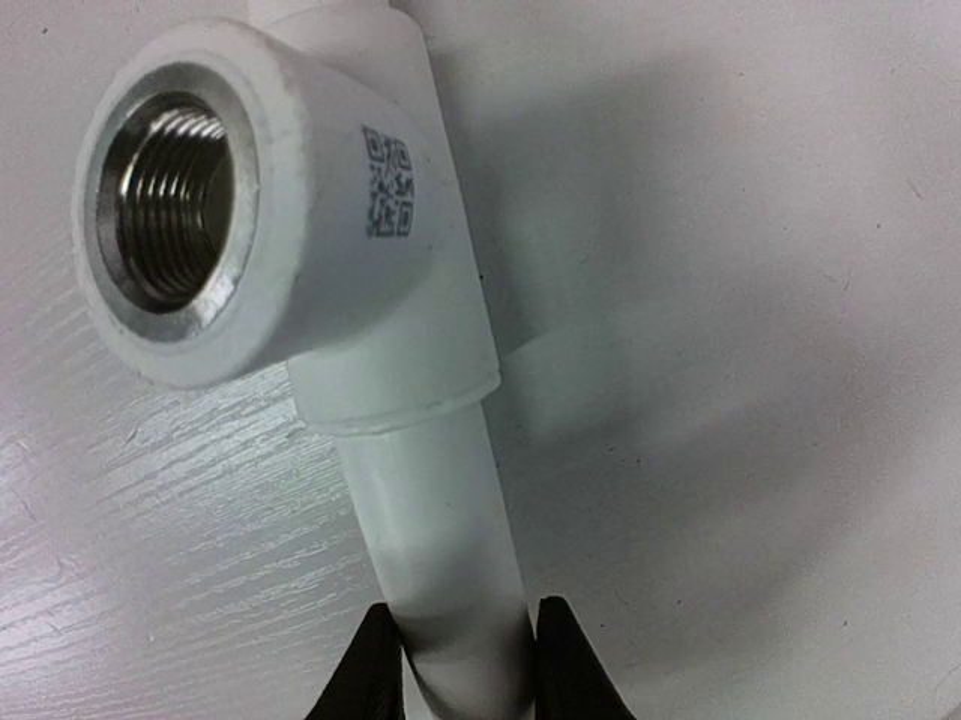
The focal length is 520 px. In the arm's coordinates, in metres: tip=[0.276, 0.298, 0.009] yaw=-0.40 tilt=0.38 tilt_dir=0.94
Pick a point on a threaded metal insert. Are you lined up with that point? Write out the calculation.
Threaded metal insert: at (173, 197)
Where the gripper would land: (481, 619)
Gap right in the picture ≈ -0.037 m
Gap up in the picture ≈ 0.073 m
Picture right, in the arm's axes = (cos(yaw), sin(yaw)) = (cos(-0.40), sin(-0.40)) = (0.921, -0.389)
Picture up, in the arm's axes = (-sin(yaw), cos(yaw)) = (0.389, 0.921)
Move = gap right × picture right + gap up × picture up = -0.037 × (0.921, -0.389) + 0.073 × (0.389, 0.921) = (-0.006, 0.082) m
Goal = tip + move = (0.276, 0.298) + (-0.006, 0.082) = (0.270, 0.380) m
Length of the move = √((-0.006)² + 0.082²) = 0.082 m
Lined up (within 0.02 m)? 0.082 ≥ 0.02, so no
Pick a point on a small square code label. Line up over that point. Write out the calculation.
Small square code label: at (386, 200)
Where the gripper would land: (481, 619)
Gap right in the picture ≈ -0.014 m
Gap up in the picture ≈ 0.071 m
Picture right, in the arm's axes = (cos(yaw), sin(yaw)) = (cos(-0.40), sin(-0.40)) = (0.921, -0.389)
Picture up, in the arm's axes = (-sin(yaw), cos(yaw)) = (0.389, 0.921)
Move = gap right × picture right + gap up × picture up = -0.014 × (0.921, -0.389) + 0.071 × (0.389, 0.921) = (0.015, 0.071) m
Goal = tip + move = (0.276, 0.298) + (0.015, 0.071) = (0.291, 0.369) m
Length of the move = √(0.015² + 0.071²) = 0.073 m
Already lined up (within 0.02 m)? 0.073 ≥ 0.02, so no
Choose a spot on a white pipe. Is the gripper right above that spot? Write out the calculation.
White pipe: at (428, 512)
Where the gripper would land: (481, 619)
Gap right in the picture ≈ -0.010 m
Gap up in the picture ≈ 0.029 m
Picture right, in the arm's axes = (cos(yaw), sin(yaw)) = (cos(-0.40), sin(-0.40)) = (0.921, -0.389)
Picture up, in the arm's axes = (-sin(yaw), cos(yaw)) = (0.389, 0.921)
Move = gap right × picture right + gap up × picture up = -0.010 × (0.921, -0.389) + 0.029 × (0.389, 0.921) = (0.002, 0.031) m
Goal = tip + move = (0.276, 0.298) + (0.002, 0.031) = (0.278, 0.329) m
Length of the move = √(0.002² + 0.031²) = 0.031 m
Lined up (within 0.02 m)? 0.031 ≥ 0.02, so no
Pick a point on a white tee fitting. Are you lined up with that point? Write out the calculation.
White tee fitting: at (287, 210)
Where the gripper would land: (481, 619)
Gap right in the picture ≈ -0.021 m
Gap up in the picture ≈ 0.068 m
Picture right, in the arm's axes = (cos(yaw), sin(yaw)) = (cos(-0.40), sin(-0.40)) = (0.921, -0.389)
Picture up, in the arm's axes = (-sin(yaw), cos(yaw)) = (0.389, 0.921)
Move = gap right × picture right + gap up × picture up = -0.021 × (0.921, -0.389) + 0.068 × (0.389, 0.921) = (0.007, 0.071) m
Goal = tip + move = (0.276, 0.298) + (0.007, 0.071) = (0.283, 0.369) m
Length of the move = √(0.007² + 0.071²) = 0.071 m
Lined up (within 0.02 m)? 0.071 ≥ 0.02, so no
